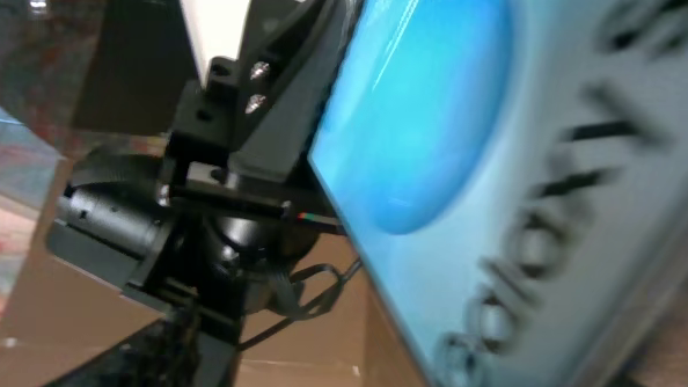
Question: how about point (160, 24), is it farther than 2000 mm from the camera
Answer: no

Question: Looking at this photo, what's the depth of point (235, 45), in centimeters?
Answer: Its depth is about 45.9 cm.

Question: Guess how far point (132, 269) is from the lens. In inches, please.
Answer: The depth is 7.9 in.

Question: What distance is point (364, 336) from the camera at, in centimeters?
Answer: 79.7 cm, roughly.

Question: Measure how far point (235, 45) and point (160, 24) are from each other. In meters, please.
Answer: Straight line: 0.698 m.

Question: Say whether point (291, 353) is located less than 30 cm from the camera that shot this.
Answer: no

